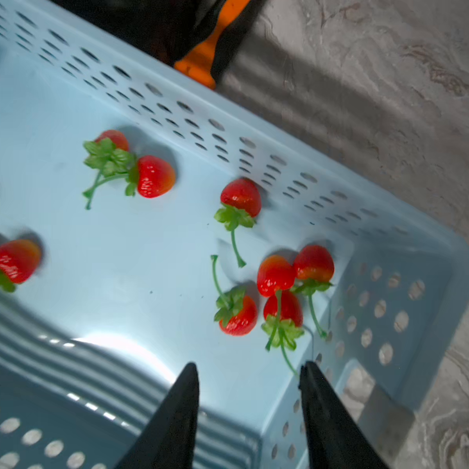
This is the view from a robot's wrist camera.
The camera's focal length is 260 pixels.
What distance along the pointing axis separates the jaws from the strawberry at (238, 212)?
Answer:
3.5 in.
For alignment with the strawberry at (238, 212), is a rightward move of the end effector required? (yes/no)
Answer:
No.
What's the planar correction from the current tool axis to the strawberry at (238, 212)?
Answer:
Left 0.4 in, up 1.0 in.
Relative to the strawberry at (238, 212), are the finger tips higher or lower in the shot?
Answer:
Lower.
